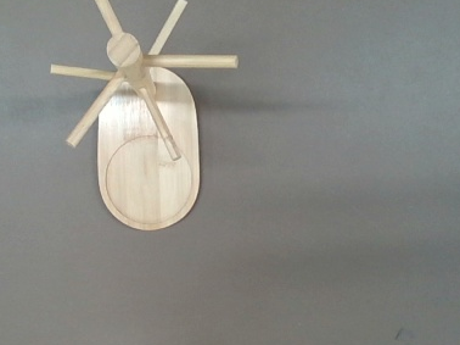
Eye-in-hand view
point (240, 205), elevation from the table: 0 millimetres
